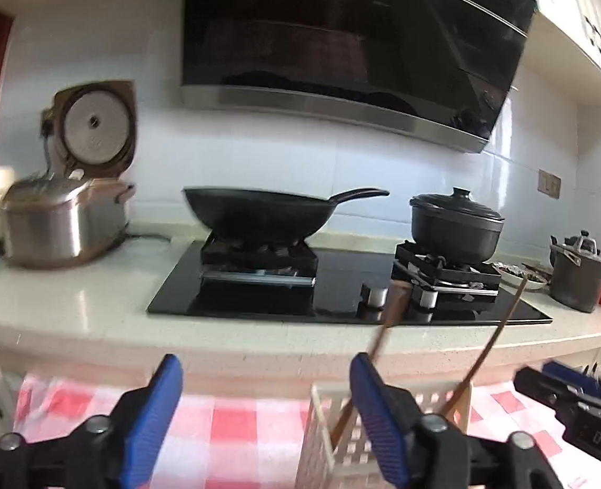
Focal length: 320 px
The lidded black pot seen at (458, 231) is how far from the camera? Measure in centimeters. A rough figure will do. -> About 63 cm.
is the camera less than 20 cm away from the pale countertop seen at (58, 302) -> Nope.
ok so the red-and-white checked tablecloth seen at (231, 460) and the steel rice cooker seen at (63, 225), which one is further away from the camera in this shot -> The steel rice cooker.
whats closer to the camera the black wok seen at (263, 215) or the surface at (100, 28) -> The black wok seen at (263, 215).
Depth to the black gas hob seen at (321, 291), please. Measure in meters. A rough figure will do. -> About 0.57 m.
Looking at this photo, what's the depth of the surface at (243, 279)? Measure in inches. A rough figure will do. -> About 22 in.
